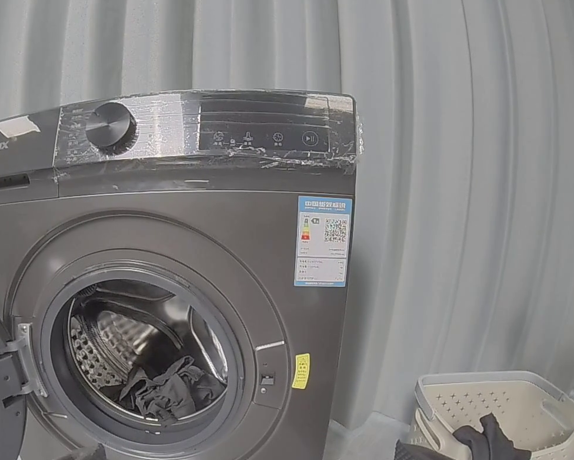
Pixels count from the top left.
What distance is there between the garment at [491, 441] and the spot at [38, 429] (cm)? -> That's roughly 77.0 cm.
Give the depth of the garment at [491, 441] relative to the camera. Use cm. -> Depth: 36.4 cm.
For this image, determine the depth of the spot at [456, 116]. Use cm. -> Around 81.9 cm.
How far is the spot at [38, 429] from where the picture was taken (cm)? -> Depth: 34.3 cm.
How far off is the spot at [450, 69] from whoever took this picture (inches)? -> Roughly 32.0 in from the viewpoint.
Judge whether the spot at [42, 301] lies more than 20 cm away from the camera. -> yes
